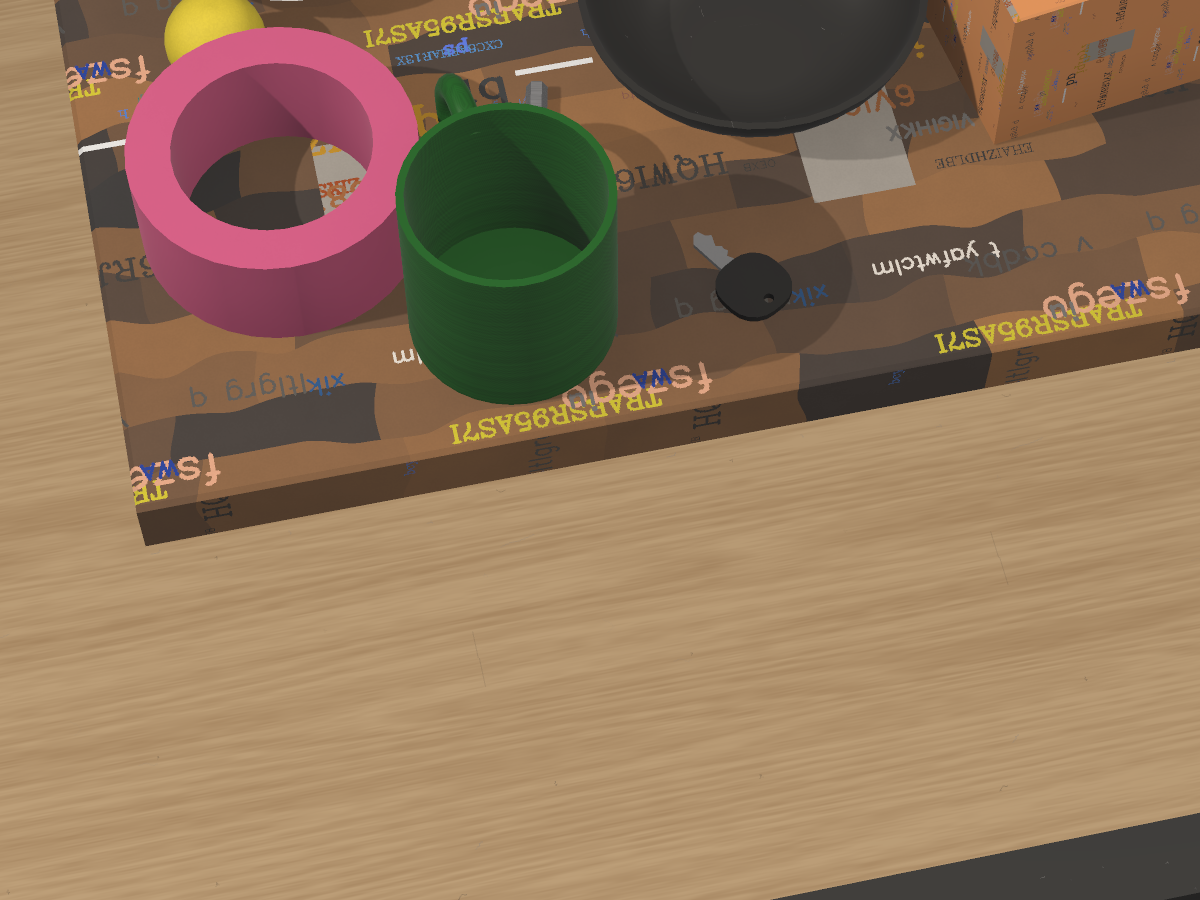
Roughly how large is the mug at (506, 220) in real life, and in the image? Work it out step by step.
Real span ≈ 11.3 cm
Endpoints: (506, 103), (506, 404)
Span in pixels = 404 - 103 = 301 px
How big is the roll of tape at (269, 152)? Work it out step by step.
Real span ≈ 12.0 cm
Endpoints: (249, 335), (284, 27)
Span in pixels = √((284 - 249)² + (335 - 27)²) = 310 px
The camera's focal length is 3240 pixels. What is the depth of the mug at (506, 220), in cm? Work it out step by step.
Distance = focal length · real span / span in pixels = 3240 · 11.3 / 301 = 121.6 cm
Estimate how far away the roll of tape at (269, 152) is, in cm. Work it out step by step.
Distance = focal length · real span / span in pixels = 3240 · 12.0 / 310 = 125.4 cm
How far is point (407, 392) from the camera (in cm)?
121.5
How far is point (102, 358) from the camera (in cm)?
228.5
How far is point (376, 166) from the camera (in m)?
1.208
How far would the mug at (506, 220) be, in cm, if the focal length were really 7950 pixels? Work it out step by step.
Distance = focal length · real span / span in pixels = 7950 · 11.3 / 301 = 298.5 cm
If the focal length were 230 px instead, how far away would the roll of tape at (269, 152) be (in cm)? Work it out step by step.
Distance = focal length · real span / span in pixels = 230 · 12.0 / 310 = 8.9 cm
